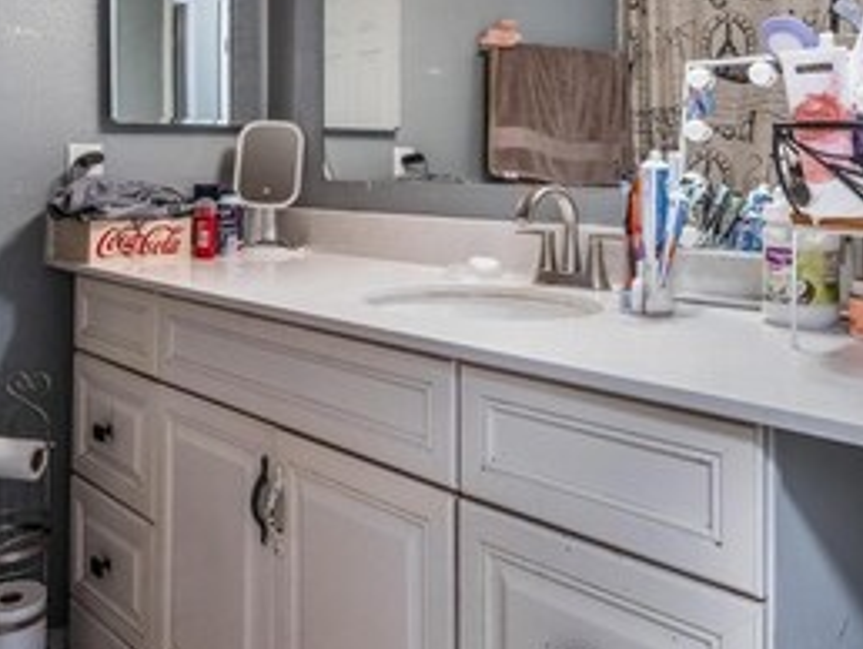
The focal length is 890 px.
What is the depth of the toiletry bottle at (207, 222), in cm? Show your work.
Opposite edges: (205, 184), (206, 260)
Real size ≈ 16.6 cm
Size in pixels = √((206 - 205)² + (260 - 184)²) = 76 px
Distance from the camera = focal length × real size / size in pixels = 890 × 16.6 / 76 = 194.4 cm
